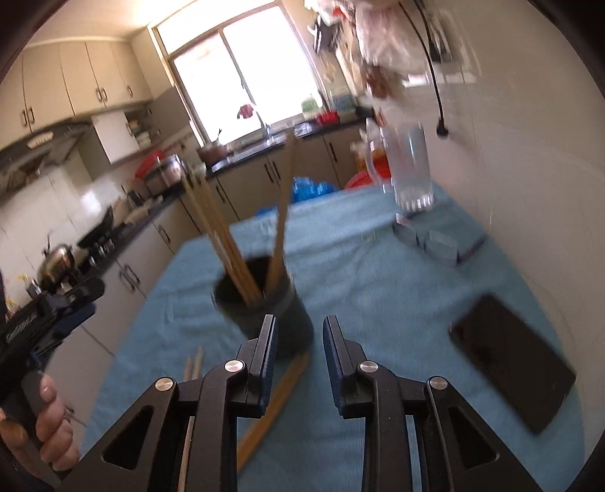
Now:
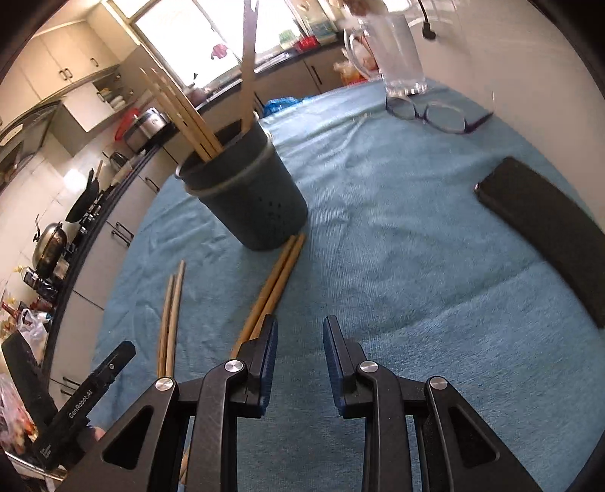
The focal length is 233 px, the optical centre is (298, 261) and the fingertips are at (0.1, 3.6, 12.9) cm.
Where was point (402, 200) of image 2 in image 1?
[390, 335]
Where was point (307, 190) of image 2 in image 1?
[314, 313]
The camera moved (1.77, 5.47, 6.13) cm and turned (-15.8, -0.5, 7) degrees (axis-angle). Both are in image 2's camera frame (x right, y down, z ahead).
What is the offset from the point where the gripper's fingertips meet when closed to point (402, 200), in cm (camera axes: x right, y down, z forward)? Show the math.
Same point in image 1: (390, 335)
Lens distortion: too large to triangulate
Depth by eye ≈ 17.5 cm
Right of the camera ≈ 8.7 cm
Down from the camera ≈ -5.1 cm
From the fingertips = (right, down, depth) - fingertips = (8.7, -5.1, 17.5) - (0.1, 3.6, 12.9) = (8.6, -8.7, 4.6) cm
Between the fingers? no
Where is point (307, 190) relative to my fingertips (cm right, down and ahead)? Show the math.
Same point in image 1: (314, 313)
Lens distortion: small
With the camera's turn undone = (314, 313) rotated by (15.8, 0.5, -7) degrees = (318, 246)
Disparity in y = 246 - 190 = 56 px
Pixels from centre = 246 - 261 = -15 px
Depth = (focal length * move down - pixels from centre * move ahead) / disparity = (233 * 5.47 - (-15) * 6.13) / 56 = (1274.51 - (-91.95)) / 56 = 1366.46 / 56 = 24.4 cm
Right of the camera ≈ 1.0 cm
Down from the camera ≈ -7.6 cm
From the fingertips = (right, down, depth) - fingertips = (1.0, -7.6, 24.4) - (0.1, 3.6, 12.9) = (0.9, -11.2, 11.5) cm
Between the fingers? no
